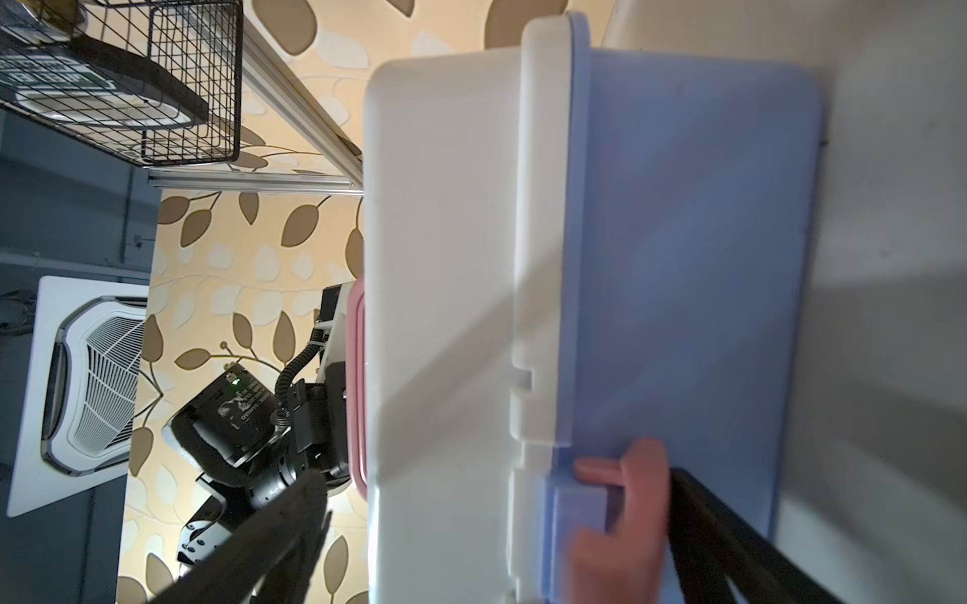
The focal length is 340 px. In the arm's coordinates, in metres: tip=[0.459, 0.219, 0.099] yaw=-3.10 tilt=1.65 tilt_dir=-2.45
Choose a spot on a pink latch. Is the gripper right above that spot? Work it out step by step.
Pink latch: at (647, 496)
Where the gripper would land: (490, 486)
Offset right in the image ≈ 0.002 m
Offset up in the image ≈ -0.013 m
Image right, in the arm's axes = (cos(yaw), sin(yaw)) = (cos(-3.10), sin(-3.10)) = (-0.999, -0.042)
Image up, in the arm's axes = (-sin(yaw), cos(yaw)) = (0.042, -0.999)
Move = offset right × image right + offset up × image up = 0.002 × (-0.999, -0.042) + (-0.013) × (0.042, -0.999) = (-0.003, 0.013) m
Goal = tip + move = (0.459, 0.219) + (-0.003, 0.013) = (0.456, 0.232) m
Distance to move = √((-0.003)² + 0.013²) = 0.013 m
Lined up (within 0.02 m)? 0.013 < 0.02, so yes
